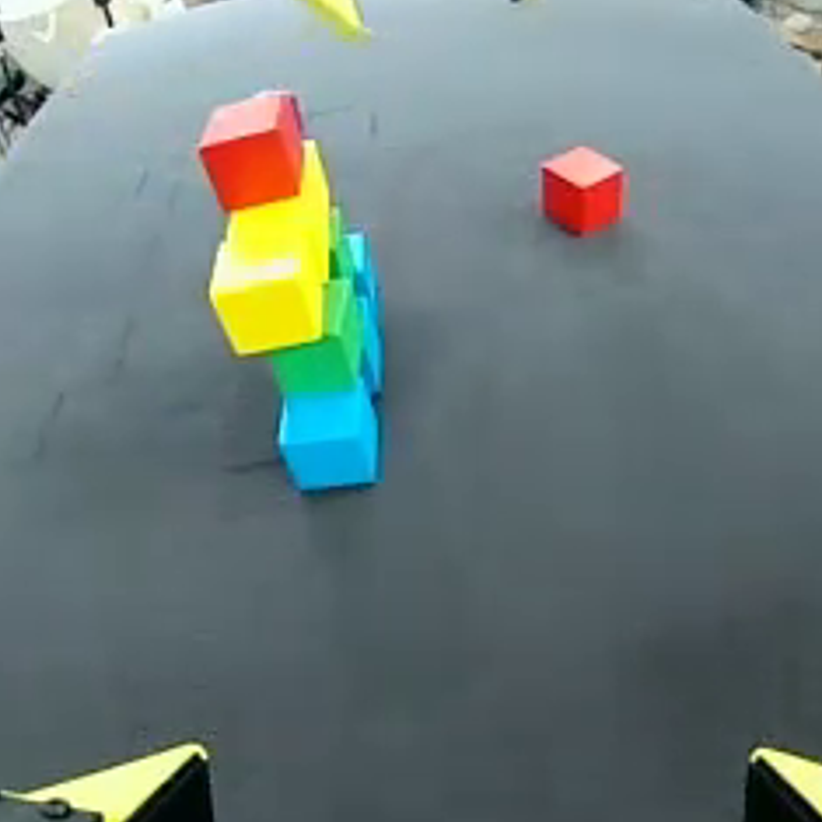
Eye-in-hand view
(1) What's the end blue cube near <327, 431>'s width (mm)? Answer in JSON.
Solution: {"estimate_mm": 35}
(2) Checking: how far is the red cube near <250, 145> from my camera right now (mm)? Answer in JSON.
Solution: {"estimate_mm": 225}
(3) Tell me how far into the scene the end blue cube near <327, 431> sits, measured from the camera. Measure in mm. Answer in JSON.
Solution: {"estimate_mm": 261}
